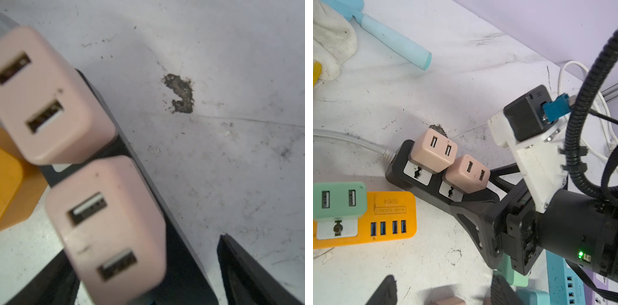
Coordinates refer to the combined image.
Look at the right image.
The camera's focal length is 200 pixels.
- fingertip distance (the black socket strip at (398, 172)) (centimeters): 15.2
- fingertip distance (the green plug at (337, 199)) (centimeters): 10.8
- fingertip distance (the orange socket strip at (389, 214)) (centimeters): 13.6
